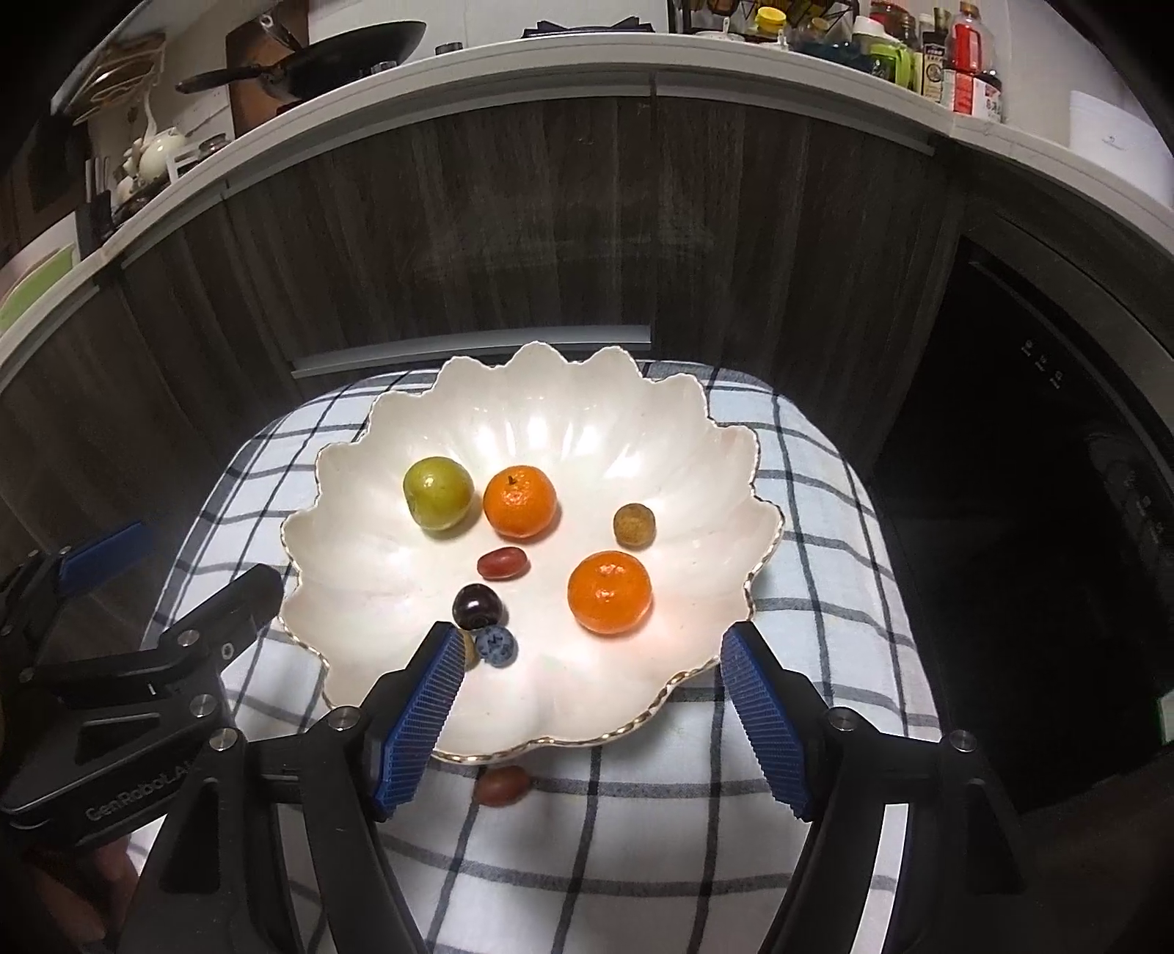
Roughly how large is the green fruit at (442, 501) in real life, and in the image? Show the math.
Actual span: about 4.7 cm
Edge pixels: (428, 458), (451, 527)
Span in the image = sqrt((451 - 428)^2 + (527 - 458)^2) = 73 px
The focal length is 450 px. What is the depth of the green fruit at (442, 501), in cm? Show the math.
Depth = focal length * actual span / span in the image = 450 * 4.7 / 73 = 29.0 cm
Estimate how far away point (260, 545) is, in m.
0.30
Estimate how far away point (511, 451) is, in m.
0.34
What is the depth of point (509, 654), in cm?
23.2
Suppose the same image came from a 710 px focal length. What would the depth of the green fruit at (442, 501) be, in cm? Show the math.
Depth = focal length * actual span / span in the image = 710 * 4.7 / 73 = 45.7 cm
